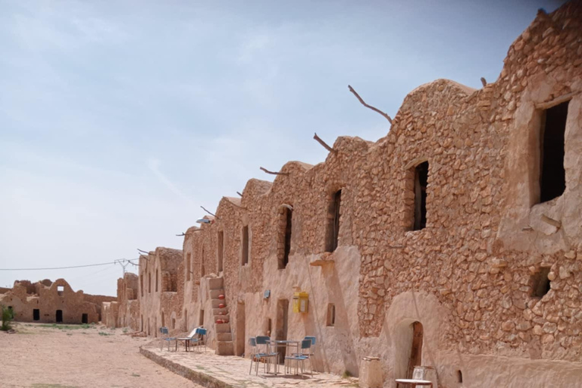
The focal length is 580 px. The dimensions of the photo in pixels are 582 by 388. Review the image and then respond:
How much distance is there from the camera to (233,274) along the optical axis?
20.2 m

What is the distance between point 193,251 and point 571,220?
20.0m

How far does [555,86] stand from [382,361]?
5.87 metres

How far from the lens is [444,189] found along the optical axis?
9.86 meters

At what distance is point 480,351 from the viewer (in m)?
8.76

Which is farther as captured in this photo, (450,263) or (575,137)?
(450,263)

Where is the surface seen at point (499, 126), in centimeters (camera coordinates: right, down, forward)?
(318, -103, 886)

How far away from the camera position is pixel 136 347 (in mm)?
25469

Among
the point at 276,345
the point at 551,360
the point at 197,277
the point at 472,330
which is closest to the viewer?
the point at 551,360

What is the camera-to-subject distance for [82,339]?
2955 cm

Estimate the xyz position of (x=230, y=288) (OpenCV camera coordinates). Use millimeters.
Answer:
(-2112, 3307, 20281)

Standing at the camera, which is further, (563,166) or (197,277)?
(197,277)

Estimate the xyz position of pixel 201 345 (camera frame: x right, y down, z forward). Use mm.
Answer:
(-3293, 5544, 21219)

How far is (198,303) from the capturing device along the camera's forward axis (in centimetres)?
2320

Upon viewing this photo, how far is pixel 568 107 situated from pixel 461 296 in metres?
3.34

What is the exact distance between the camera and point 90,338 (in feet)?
103

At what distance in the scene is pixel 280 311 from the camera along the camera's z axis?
16.1 m

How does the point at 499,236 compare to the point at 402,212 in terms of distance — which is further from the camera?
the point at 402,212

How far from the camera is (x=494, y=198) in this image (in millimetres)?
8789

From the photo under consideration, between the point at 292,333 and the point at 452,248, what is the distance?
6255 millimetres

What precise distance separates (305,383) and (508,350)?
4380mm

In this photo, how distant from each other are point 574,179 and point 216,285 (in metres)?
15.5

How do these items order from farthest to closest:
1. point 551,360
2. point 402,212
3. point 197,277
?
1. point 197,277
2. point 402,212
3. point 551,360
